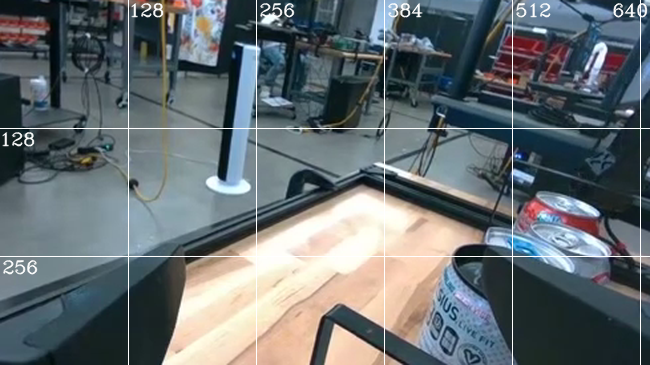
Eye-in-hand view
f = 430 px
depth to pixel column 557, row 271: 0.3 ft
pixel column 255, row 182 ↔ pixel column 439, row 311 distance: 8.5 ft
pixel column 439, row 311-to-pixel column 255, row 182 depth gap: 8.3 ft
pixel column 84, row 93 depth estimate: 11.5 ft
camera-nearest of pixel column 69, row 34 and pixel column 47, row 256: Pixel column 47, row 256
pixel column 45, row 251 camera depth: 5.4 ft
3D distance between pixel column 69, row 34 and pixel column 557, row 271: 13.7 ft
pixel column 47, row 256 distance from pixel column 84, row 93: 7.7 ft
